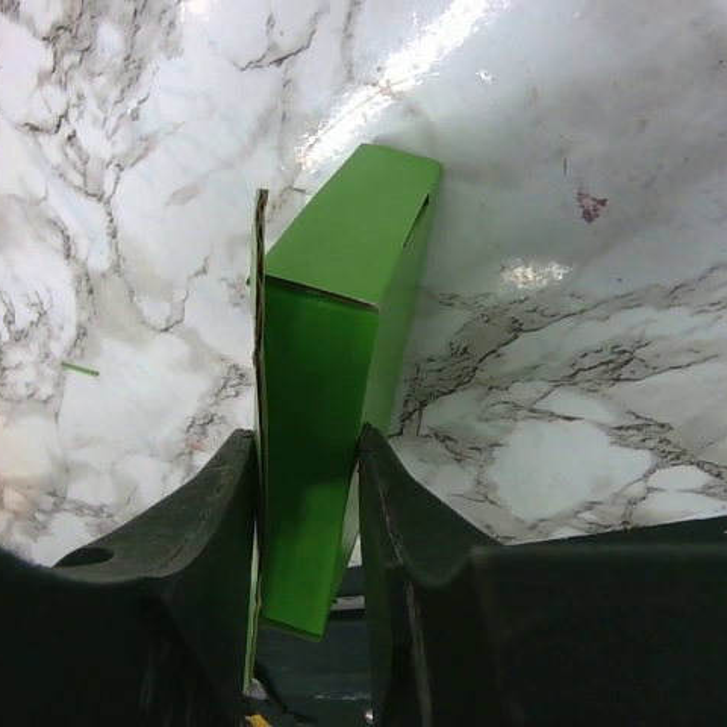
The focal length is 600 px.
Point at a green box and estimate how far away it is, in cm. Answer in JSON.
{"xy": [341, 271], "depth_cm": 11.9}
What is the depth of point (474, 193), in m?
0.168
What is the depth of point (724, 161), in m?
0.136
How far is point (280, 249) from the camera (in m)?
0.123
